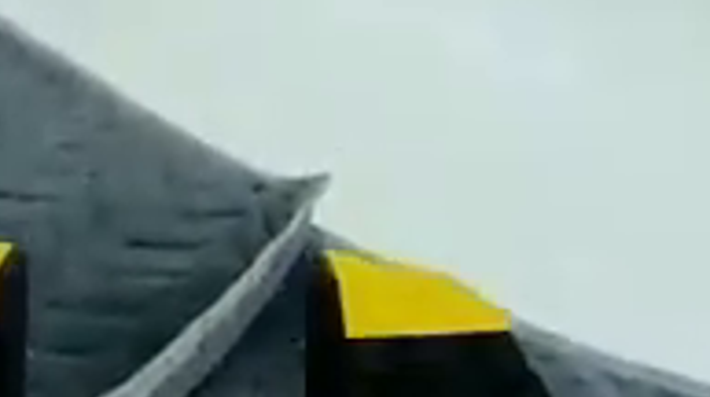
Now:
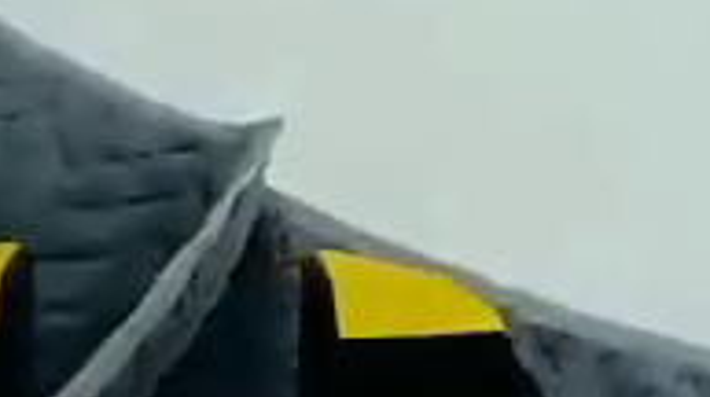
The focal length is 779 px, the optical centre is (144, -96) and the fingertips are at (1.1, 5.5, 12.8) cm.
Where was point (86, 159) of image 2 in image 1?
[179, 192]
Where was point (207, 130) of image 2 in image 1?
[269, 179]
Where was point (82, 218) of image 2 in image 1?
[172, 236]
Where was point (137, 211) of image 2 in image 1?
[212, 235]
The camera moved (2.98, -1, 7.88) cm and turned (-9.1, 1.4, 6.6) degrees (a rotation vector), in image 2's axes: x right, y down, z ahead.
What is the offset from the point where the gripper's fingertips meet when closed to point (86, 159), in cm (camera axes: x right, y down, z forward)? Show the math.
Same point in image 1: (179, 192)
Lens distortion: noticeable, but triangulation still works here
Corrected for the turn = (179, 192) rotated by (9.1, -1.4, -6.6) degrees = (183, 54)
Disparity in y = 54 - 159 = -105 px
Pixels from centre = 54 - (-96) = 150 px
Depth = (focal length × move down - pixels from centre × move ahead) / disparity = (779 × (-1) - 150 × 7.88) / (-105) = (-779 - 1182) / (-105) = -1961 / (-105) = 18.7 cm
Right of the camera ≈ -1.5 cm
Down from the camera ≈ 6.4 cm
Offset = (right, down, depth) - fingertips = (-1.5, 6.4, 18.7) - (1.1, 5.5, 12.8) = (-2.6, 0.9, 5.9) cm
Between the fingers? no
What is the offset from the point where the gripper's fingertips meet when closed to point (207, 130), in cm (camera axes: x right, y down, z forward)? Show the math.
Same point in image 1: (269, 179)
Lens distortion: too large to triangulate
Estimated depth ≈ 19.8 cm
Right of the camera ≈ 1.7 cm
Down from the camera ≈ 6.0 cm
Offset = (right, down, depth) - fingertips = (1.7, 6.0, 19.8) - (1.1, 5.5, 12.8) = (0.6, 0.5, 7.0) cm
Between the fingers? no
